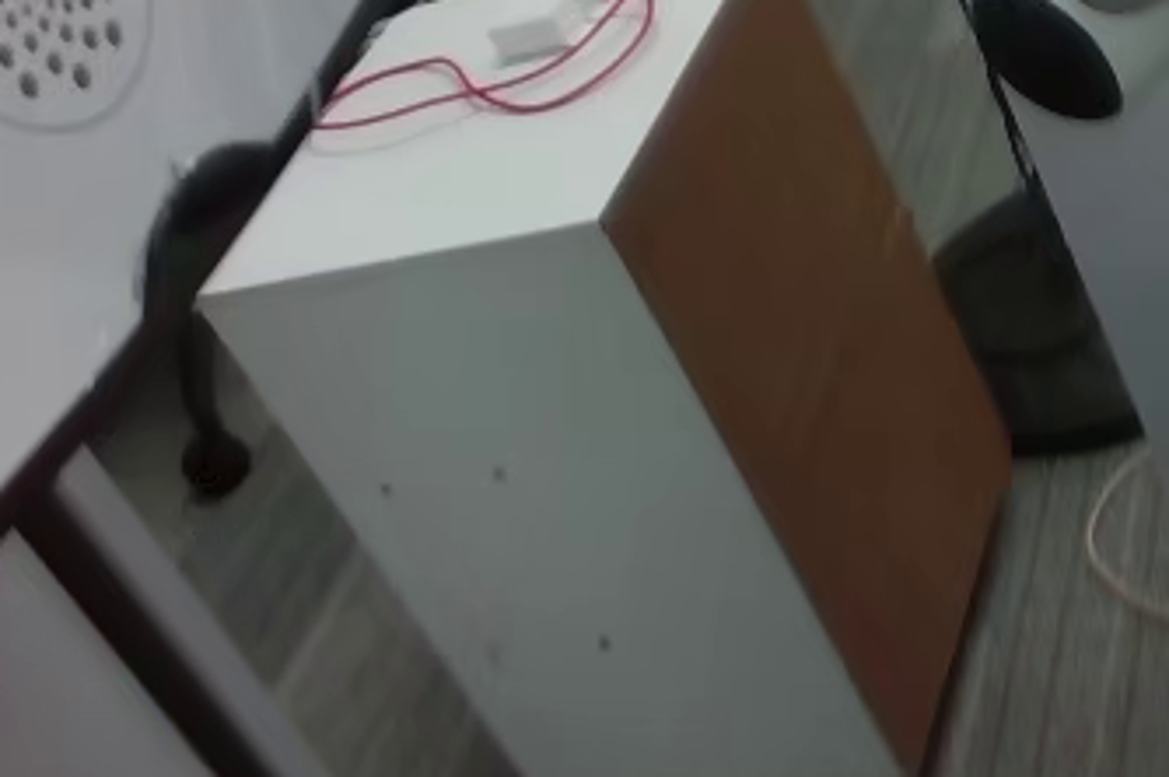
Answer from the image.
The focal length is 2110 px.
Width-wise, the wood-sided cabinet comes in at 17 in.
Measured along its longest side, the wood-sided cabinet is about 25 in.
